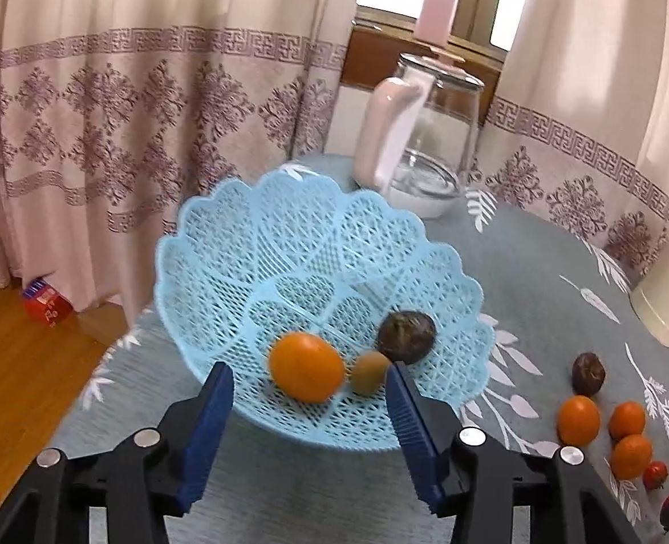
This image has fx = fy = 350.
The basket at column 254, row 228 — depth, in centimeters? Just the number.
26.5

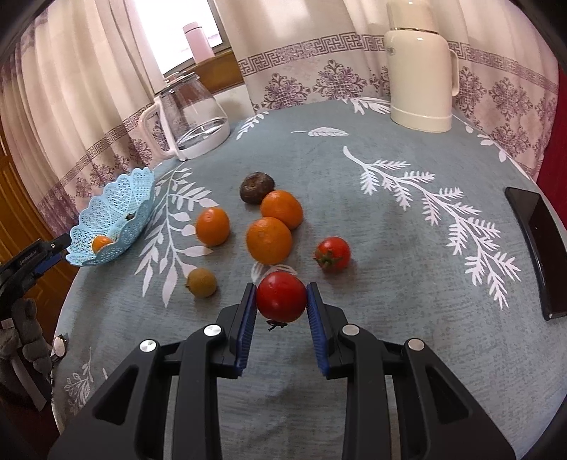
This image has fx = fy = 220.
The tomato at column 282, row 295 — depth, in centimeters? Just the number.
10.6

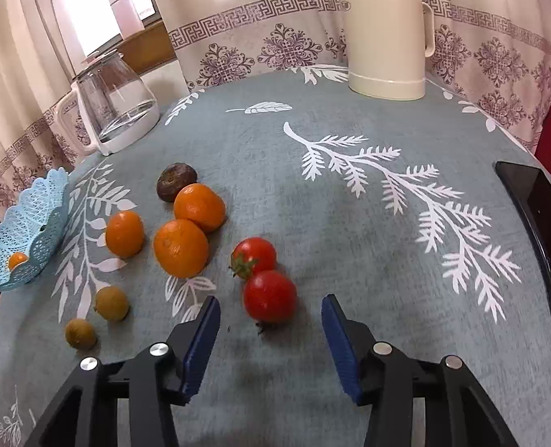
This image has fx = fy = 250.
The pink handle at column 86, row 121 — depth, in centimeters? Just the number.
34.4

